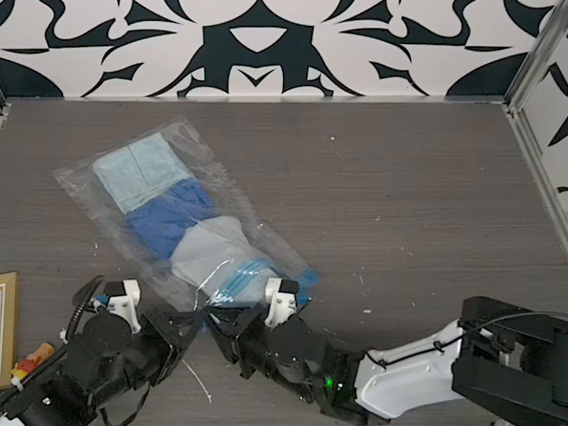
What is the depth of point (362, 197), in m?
1.071
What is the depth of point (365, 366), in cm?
64.4
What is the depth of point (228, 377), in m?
0.858
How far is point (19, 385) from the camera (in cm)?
64.0
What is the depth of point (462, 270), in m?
0.977
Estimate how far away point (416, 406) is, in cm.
60.5
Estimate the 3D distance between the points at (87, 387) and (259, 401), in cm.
32.0
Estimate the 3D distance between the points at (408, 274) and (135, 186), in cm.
52.6
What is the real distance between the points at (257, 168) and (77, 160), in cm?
36.0
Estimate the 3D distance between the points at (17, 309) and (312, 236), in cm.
52.3
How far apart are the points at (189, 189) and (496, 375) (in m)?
0.638
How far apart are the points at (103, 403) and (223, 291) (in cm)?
23.6
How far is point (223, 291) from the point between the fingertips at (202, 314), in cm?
4.6
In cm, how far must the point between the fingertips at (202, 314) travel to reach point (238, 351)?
10.5
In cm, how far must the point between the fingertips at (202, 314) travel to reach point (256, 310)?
10.9
